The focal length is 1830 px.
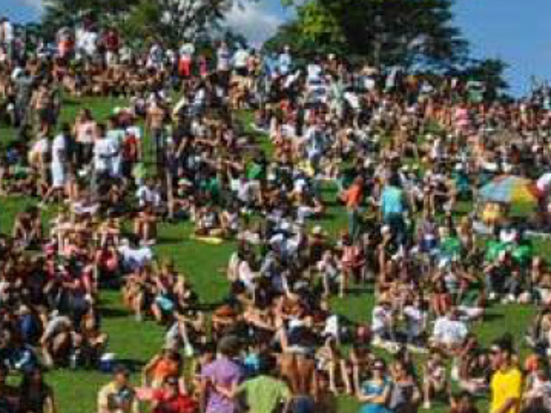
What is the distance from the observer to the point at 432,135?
39.4 metres

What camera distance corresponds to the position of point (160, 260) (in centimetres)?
2789

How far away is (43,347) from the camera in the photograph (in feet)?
73.0

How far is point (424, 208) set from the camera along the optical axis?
1308 inches

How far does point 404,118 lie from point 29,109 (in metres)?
9.16

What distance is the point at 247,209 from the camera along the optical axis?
3163 centimetres

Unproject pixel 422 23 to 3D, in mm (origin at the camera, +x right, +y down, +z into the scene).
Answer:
(5366, -6657, 66999)

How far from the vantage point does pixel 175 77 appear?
4073 centimetres

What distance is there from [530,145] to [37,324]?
19.2 metres

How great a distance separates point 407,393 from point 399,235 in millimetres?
10424

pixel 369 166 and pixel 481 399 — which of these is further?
pixel 369 166

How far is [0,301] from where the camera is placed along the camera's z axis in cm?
2254

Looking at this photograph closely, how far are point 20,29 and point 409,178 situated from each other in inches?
565

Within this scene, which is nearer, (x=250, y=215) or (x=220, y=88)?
(x=250, y=215)

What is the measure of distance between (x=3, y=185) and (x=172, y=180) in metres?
2.93

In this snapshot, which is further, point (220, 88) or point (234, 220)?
point (220, 88)

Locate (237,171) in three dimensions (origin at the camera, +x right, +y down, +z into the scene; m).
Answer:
(-0.68, -0.63, 32.56)

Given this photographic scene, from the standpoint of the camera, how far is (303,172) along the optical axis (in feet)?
111

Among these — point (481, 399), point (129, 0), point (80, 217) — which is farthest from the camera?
point (129, 0)

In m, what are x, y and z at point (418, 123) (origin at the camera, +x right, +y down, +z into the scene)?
(3.13, -1.82, 40.32)

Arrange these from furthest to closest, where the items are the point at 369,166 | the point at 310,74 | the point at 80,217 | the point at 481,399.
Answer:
the point at 310,74 → the point at 369,166 → the point at 80,217 → the point at 481,399

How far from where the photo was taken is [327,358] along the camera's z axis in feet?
74.6

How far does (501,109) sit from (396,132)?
536 centimetres
